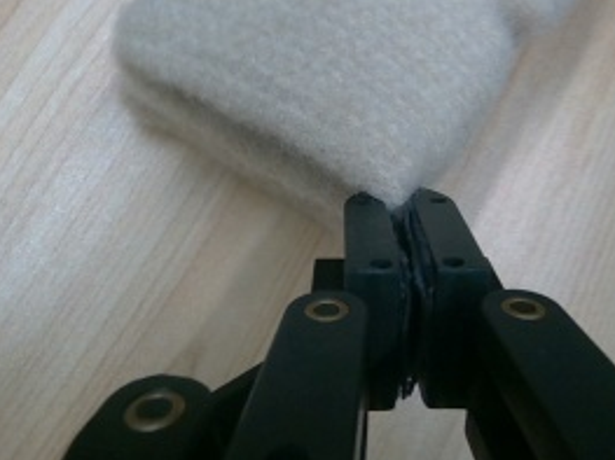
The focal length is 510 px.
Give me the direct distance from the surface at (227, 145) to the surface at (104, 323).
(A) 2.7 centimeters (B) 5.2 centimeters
B
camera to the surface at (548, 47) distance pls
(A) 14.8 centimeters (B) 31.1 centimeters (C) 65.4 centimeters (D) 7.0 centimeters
A
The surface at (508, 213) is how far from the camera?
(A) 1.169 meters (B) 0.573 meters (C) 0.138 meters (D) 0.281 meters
C
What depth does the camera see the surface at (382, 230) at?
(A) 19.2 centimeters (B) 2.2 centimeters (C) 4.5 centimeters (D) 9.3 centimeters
D
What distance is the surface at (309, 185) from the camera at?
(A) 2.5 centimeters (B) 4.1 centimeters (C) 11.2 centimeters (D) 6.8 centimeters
C
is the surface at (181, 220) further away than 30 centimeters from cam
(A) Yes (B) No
B
